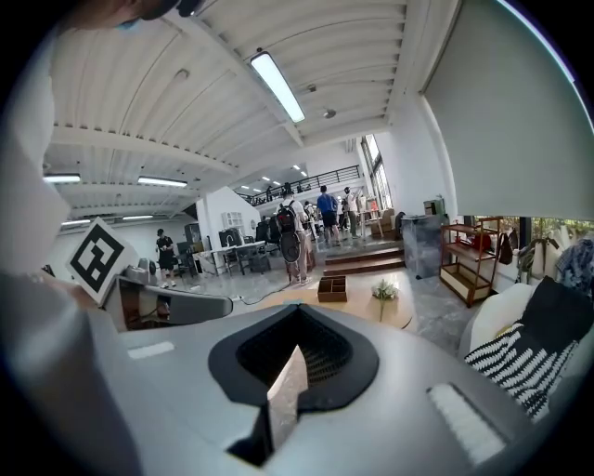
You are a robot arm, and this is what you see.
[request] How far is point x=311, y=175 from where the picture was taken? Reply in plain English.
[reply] The camera is separated from point x=311, y=175 by 4.99 metres.
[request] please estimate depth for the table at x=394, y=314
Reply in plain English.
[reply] Measured from the camera, the table at x=394, y=314 is 0.57 metres away.
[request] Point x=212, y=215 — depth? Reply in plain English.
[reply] The camera is separated from point x=212, y=215 by 4.17 metres.
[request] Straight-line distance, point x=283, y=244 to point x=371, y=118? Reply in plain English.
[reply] The real-world distance between point x=283, y=244 and point x=371, y=118 is approximately 3.07 metres.
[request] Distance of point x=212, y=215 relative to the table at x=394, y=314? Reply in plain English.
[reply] A straight line from the table at x=394, y=314 to point x=212, y=215 would be 5.02 metres long.
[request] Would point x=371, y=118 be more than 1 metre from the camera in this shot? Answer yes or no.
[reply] yes
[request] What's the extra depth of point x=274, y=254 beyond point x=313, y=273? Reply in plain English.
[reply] From the viewpoint, point x=274, y=254 is farther than point x=313, y=273 by approximately 1.34 metres.
